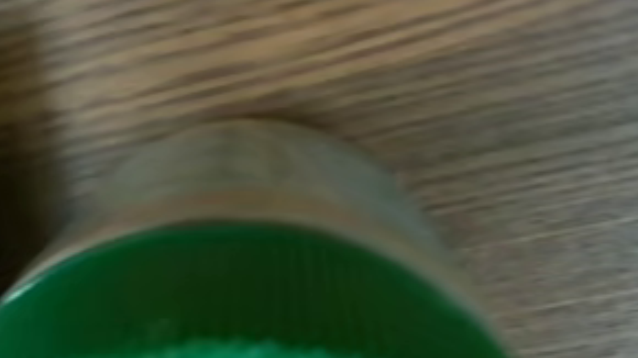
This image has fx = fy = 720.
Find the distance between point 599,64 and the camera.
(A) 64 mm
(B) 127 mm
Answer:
B
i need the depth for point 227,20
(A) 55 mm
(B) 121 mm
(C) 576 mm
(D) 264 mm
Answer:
B
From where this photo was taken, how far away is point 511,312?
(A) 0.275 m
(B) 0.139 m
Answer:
B
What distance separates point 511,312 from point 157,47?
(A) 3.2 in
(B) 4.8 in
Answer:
A
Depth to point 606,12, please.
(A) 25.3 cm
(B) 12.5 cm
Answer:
B
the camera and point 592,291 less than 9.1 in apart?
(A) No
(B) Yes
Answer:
B
